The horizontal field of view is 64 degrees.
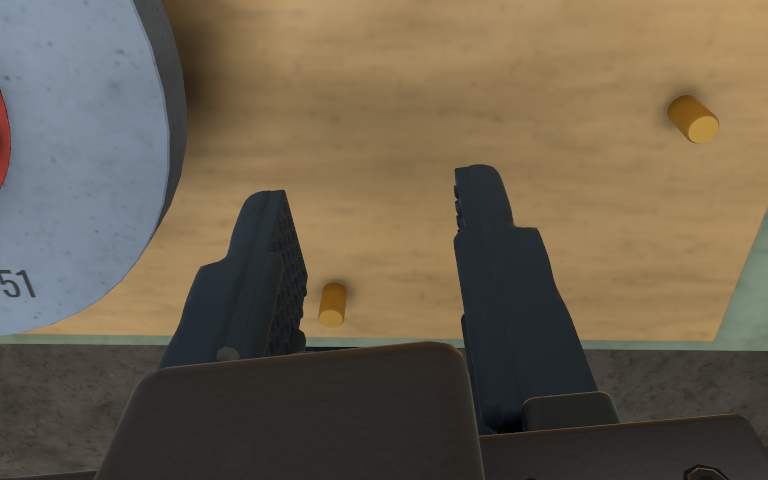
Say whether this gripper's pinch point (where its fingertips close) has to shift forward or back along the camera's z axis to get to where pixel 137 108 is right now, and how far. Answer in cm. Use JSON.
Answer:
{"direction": "forward", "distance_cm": 2.6}

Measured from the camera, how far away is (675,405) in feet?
5.296

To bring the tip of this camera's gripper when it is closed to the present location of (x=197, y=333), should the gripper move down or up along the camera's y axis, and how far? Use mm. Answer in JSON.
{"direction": "down", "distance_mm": 21}

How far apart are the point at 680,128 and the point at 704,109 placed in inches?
0.44

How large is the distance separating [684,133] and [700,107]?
0.039 feet

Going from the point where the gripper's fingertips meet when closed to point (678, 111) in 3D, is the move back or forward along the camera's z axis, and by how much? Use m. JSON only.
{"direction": "forward", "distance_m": 0.095}

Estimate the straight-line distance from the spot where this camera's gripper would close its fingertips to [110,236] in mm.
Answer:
105

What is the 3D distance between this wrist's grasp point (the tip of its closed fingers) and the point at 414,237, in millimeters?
144

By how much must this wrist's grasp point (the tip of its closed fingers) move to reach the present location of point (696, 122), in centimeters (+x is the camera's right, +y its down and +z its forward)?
(12.5, -4.2, 8.4)

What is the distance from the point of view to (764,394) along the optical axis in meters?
1.586

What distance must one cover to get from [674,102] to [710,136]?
0.073ft

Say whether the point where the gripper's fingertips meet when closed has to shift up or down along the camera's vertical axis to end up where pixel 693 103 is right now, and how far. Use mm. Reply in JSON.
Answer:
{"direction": "up", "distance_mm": 52}

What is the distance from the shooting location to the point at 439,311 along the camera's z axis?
0.328 metres

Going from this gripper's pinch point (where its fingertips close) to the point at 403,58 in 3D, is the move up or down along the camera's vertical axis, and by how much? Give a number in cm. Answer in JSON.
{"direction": "up", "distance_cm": 7.1}

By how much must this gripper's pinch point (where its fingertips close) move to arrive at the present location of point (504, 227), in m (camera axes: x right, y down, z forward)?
(0.026, 0.001, -0.035)

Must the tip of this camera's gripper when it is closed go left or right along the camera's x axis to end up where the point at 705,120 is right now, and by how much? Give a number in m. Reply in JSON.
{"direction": "right", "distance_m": 0.128}

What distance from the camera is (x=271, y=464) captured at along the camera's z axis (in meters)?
0.047

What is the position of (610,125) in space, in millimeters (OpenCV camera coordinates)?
(99, -50, 267)

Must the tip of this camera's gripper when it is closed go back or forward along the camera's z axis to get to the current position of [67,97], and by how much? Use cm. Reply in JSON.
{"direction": "forward", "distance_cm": 2.4}

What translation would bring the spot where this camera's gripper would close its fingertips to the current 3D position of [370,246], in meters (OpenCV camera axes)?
(-0.005, 0.007, 0.147)
